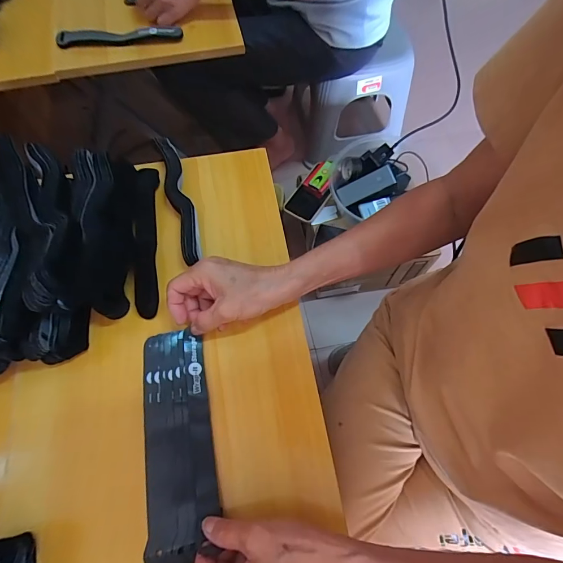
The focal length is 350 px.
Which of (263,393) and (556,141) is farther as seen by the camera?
(263,393)

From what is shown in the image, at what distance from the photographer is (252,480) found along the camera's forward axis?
0.318 meters

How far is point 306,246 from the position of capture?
94.8 cm

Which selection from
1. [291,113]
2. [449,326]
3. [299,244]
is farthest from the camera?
[291,113]

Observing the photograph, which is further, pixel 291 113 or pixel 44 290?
pixel 291 113

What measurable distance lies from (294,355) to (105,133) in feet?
3.830

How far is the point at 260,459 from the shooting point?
32.7 centimetres

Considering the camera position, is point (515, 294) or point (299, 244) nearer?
point (515, 294)

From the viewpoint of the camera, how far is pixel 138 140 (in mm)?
1219

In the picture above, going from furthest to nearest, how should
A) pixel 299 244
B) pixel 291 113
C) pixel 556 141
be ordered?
pixel 291 113 > pixel 299 244 > pixel 556 141

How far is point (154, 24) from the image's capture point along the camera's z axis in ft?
1.847

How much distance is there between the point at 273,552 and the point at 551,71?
0.353 meters

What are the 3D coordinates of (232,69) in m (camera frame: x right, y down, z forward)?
(-0.099, -0.425, 0.697)

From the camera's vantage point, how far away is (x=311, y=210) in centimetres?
80.3

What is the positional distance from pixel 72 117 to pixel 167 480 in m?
1.310

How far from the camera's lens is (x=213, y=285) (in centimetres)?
32.9

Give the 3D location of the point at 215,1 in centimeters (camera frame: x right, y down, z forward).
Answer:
(-11.4, -47.9, 59.5)

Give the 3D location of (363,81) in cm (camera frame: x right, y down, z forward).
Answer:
(20.1, -49.2, 85.7)

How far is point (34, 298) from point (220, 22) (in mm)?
541

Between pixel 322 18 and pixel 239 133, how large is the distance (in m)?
0.370

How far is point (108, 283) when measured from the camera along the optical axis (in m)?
0.355

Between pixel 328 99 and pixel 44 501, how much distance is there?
94.0 centimetres

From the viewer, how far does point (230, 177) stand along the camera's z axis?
0.451 meters
